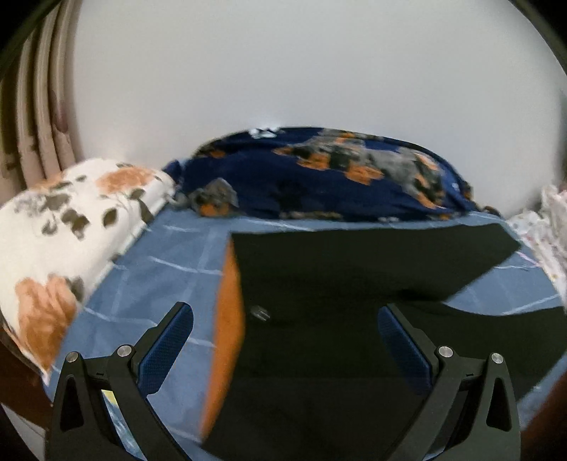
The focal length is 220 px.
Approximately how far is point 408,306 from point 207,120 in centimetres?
61.6

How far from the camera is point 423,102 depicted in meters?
0.441

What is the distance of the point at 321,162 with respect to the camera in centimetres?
43.5

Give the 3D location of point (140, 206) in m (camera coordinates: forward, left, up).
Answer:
(0.422, 0.332, 0.078)

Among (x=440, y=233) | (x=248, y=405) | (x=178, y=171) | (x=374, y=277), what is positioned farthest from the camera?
(x=178, y=171)

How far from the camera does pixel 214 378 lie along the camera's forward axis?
0.198 m

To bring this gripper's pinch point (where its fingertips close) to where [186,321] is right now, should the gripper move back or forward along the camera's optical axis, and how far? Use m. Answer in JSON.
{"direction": "back", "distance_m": 0.031}

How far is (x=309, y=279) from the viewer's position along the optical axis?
289 millimetres

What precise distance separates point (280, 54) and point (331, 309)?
1.875 feet

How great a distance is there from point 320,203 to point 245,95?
1.143 ft

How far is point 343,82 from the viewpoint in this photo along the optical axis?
1.444 ft

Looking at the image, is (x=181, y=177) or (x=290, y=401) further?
(x=181, y=177)

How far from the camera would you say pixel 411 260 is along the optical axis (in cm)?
34.7

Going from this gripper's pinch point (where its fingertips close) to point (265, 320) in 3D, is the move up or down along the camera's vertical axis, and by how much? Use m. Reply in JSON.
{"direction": "down", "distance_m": 0.063}

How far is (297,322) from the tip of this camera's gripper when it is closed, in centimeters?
13.5

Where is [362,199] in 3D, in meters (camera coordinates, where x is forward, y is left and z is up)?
(0.422, -0.160, 0.083)

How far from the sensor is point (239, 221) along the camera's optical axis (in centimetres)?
42.7

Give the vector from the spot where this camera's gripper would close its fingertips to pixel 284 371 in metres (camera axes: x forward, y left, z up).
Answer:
(0.061, 0.000, -0.097)

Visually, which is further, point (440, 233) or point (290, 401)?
point (440, 233)

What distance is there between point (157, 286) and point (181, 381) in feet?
0.536

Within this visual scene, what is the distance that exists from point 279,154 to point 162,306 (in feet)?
1.237

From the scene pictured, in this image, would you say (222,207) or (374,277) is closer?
(374,277)

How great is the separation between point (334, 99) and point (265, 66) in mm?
196

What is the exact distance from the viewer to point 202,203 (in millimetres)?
458

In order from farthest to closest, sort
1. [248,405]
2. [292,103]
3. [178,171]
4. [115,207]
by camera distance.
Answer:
[178,171]
[292,103]
[115,207]
[248,405]

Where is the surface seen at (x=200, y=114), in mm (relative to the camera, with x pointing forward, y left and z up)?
(492, 229, 342)

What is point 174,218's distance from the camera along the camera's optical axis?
1.513 feet
